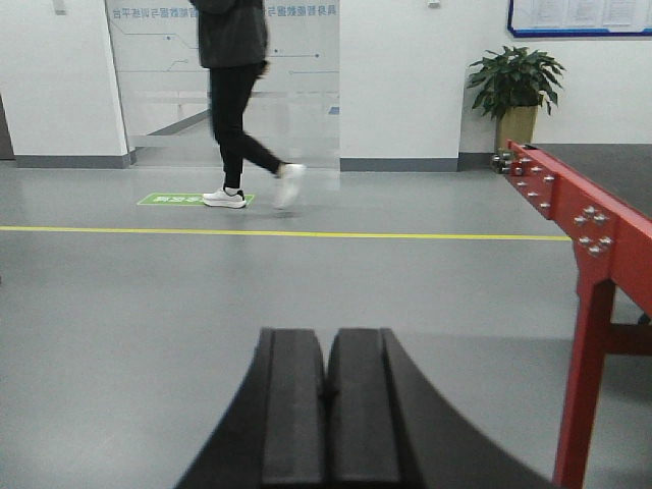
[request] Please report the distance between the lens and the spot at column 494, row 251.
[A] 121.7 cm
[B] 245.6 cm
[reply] B
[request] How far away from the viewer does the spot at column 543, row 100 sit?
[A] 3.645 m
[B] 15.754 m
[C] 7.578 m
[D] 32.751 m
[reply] A
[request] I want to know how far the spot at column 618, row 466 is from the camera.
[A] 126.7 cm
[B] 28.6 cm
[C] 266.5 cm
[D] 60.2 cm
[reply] A
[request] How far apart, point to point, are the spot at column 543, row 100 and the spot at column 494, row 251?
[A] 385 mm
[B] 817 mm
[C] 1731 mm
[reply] C
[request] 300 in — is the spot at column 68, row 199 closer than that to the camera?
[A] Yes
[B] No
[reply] A
